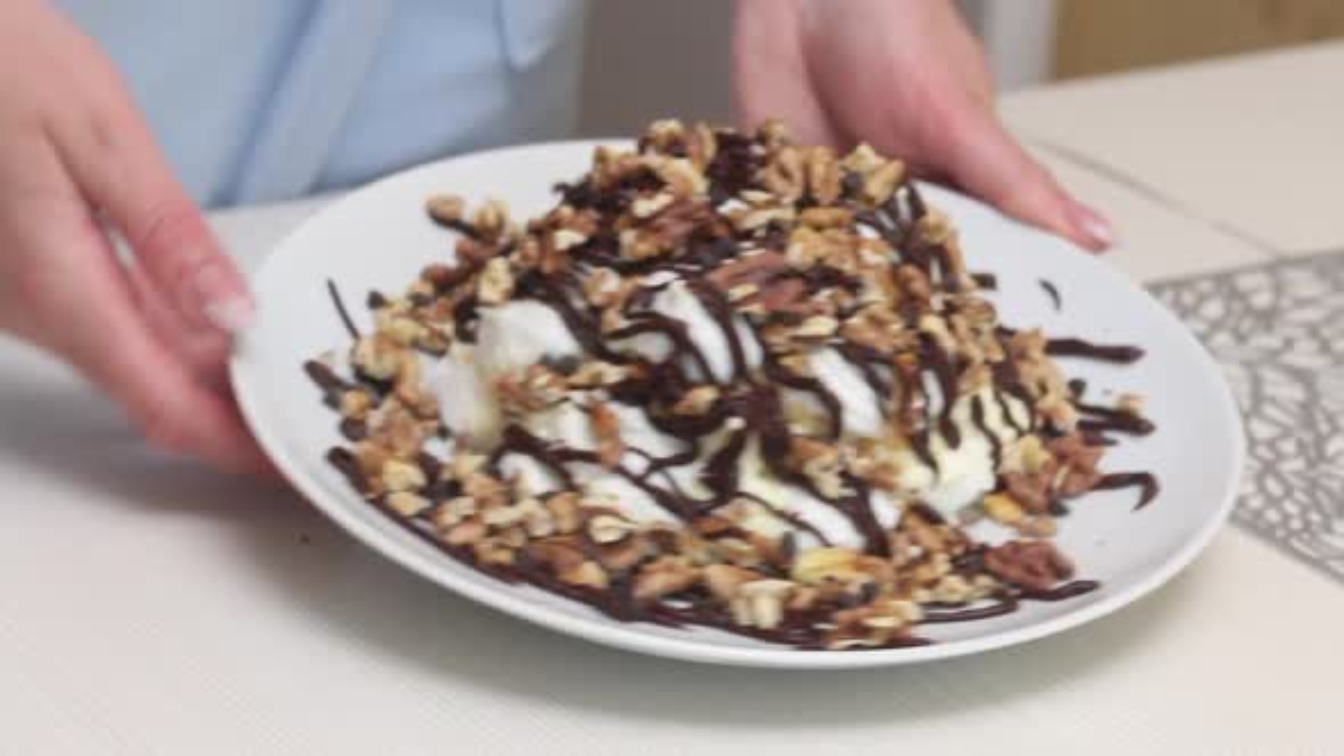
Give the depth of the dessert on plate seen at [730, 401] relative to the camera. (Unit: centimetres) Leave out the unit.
78.3

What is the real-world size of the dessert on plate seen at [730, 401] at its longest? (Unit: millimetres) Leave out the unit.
216

